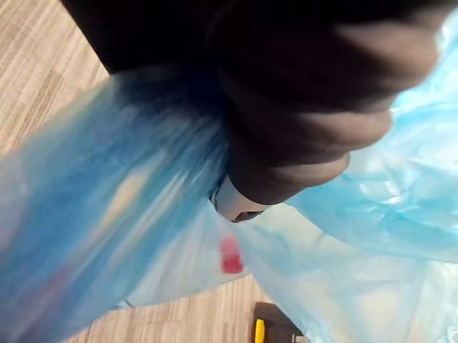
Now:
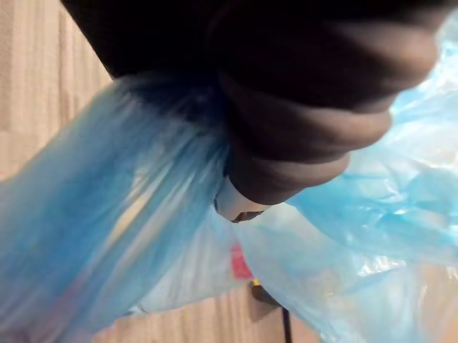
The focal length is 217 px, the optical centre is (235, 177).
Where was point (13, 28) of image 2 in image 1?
hidden
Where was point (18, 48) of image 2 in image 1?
hidden
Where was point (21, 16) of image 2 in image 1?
hidden
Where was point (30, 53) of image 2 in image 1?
hidden
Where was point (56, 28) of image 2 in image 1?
hidden
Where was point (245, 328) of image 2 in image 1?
out of view
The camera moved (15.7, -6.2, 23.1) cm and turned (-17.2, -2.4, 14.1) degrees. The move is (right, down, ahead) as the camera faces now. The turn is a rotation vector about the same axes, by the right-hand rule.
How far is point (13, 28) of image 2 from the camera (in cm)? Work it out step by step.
In image 1: hidden, so can't triangulate
Depth ≈ 48.2 cm
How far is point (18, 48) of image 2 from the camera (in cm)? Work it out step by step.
In image 1: hidden, so can't triangulate
Depth ≈ 48.7 cm
